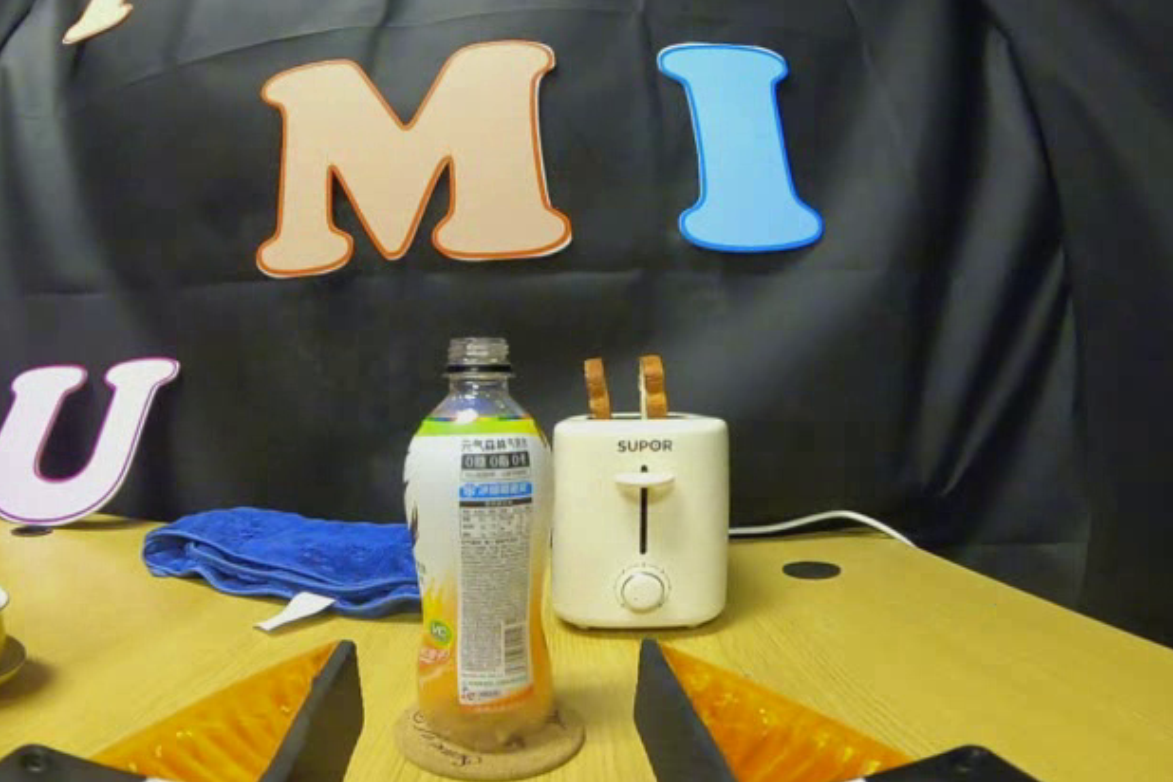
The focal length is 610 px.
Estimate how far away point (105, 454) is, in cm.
76.7
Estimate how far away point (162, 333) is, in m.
0.794
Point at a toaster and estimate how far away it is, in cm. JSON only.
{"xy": [640, 467], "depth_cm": 40.6}
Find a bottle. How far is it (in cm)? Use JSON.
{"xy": [481, 458], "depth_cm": 24.4}
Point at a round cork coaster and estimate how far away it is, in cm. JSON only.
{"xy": [557, 739], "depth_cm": 26.5}
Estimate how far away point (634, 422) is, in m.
0.430
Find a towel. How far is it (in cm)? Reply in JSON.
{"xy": [270, 553], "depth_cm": 53.0}
